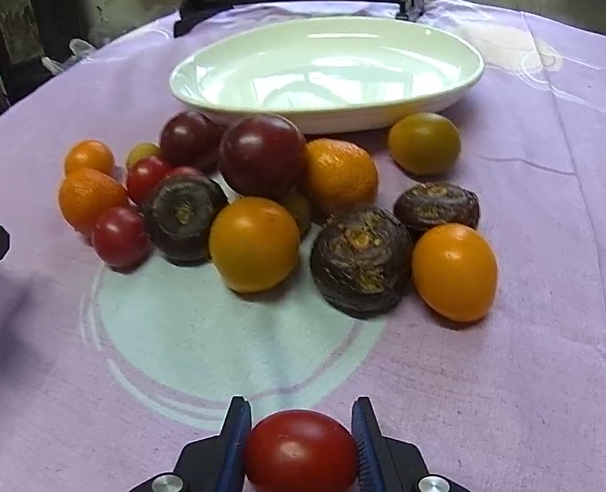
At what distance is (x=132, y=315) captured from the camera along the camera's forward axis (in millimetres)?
176

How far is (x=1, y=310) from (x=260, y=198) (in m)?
0.168

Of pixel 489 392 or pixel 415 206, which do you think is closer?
pixel 489 392

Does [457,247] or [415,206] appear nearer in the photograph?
[457,247]

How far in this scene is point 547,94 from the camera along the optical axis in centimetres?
30.5

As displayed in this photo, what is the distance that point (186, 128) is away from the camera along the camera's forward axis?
0.238 metres

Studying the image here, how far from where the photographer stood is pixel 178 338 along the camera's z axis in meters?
0.164

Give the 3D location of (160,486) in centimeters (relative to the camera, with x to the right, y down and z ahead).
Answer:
(-3.0, 4.8, 6.9)

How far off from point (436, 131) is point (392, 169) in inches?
1.42

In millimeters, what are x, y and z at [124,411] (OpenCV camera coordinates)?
(-71, 63, 141)

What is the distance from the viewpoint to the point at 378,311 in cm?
16.5

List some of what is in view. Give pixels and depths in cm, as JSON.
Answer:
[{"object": "white oval plate", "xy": [233, 75], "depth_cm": 35.9}, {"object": "red tomato", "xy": [300, 461], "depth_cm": 9.1}]

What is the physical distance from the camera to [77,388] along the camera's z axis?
14.9cm

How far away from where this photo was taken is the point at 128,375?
0.152m

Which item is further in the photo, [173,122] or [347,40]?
[347,40]

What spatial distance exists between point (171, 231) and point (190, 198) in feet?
0.060

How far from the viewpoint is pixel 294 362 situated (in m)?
0.152

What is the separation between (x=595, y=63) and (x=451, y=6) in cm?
24.9
